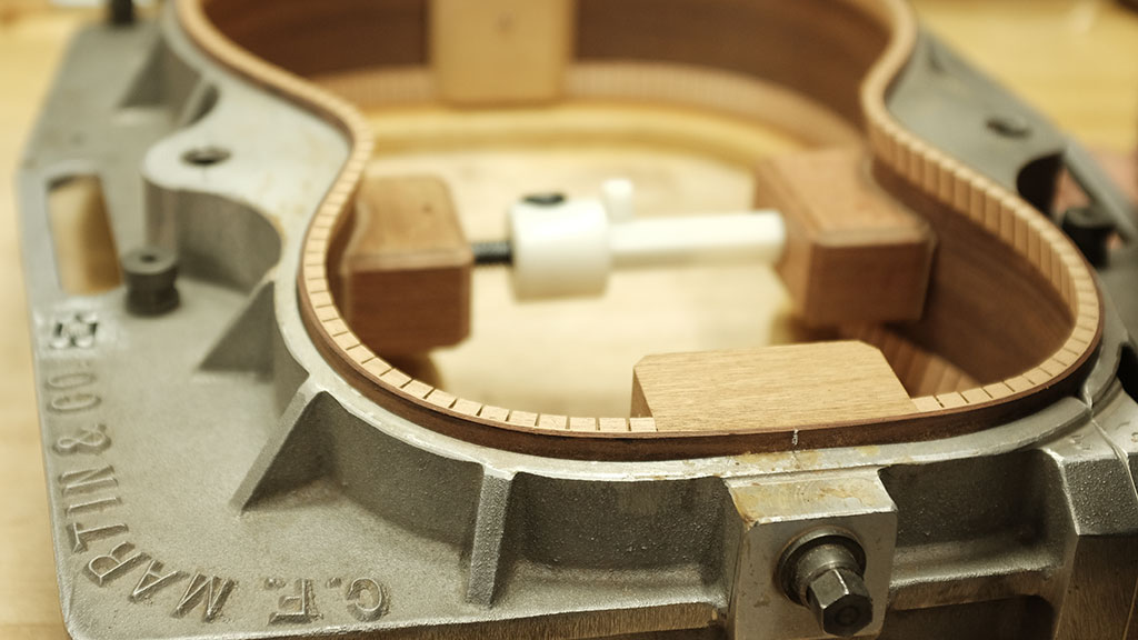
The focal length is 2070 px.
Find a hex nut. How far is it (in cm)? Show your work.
Pixel: (840, 601)
Opposite edges: (821, 573), (858, 631)
Apparent size = √((858 − 821)² + (631 − 573)²) = 69 px
Actual size ≈ 1.9 cm
Depth = focal length × actual size ÷ apparent size = 2070 × 1.9 ÷ 69 = 57.0 cm
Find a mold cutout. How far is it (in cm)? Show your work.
Pixel: (82, 236)
Opposite edges: (72, 176), (93, 293)
Apparent size = √((93 − 72)² + (293 − 176)²) = 119 px
Actual size ≈ 5.4 cm
Depth = focal length × actual size ÷ apparent size = 2070 × 5.4 ÷ 119 = 93.9 cm
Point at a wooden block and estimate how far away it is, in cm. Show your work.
Pixel: (768, 389)
Opposite edges: (634, 393), (900, 383)
Apparent size = √((900 − 634)² + (393 − 383)²) = 266 px
Actual size ≈ 8.2 cm
Depth = focal length × actual size ÷ apparent size = 2070 × 8.2 ÷ 266 = 63.8 cm
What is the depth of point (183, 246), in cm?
78.2
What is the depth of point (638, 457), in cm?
60.8
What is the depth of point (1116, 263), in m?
0.791
